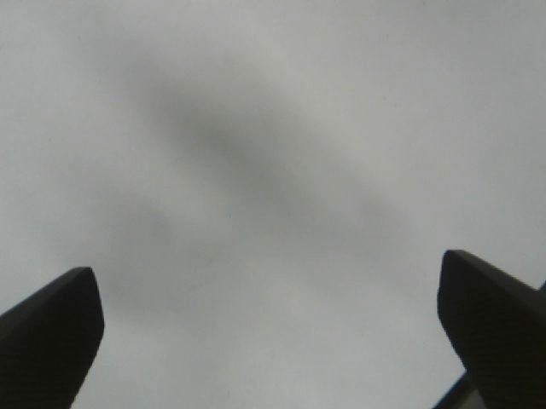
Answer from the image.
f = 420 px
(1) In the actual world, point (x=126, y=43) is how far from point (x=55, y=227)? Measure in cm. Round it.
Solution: about 10 centimeters
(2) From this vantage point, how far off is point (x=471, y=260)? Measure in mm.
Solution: about 110 millimeters
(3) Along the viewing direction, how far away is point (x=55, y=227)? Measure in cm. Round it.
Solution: about 20 centimeters
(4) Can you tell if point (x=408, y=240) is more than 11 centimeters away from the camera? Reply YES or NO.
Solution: YES
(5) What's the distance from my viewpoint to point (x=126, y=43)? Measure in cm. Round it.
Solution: about 22 centimeters
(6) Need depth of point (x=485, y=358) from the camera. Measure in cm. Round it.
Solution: about 10 centimeters
